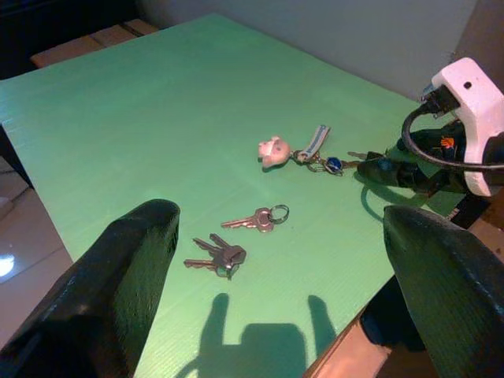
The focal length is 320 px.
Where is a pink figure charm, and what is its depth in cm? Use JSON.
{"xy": [276, 150], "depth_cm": 36.0}
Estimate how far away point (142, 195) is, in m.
0.346
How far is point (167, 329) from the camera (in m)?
0.255
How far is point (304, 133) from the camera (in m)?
0.412
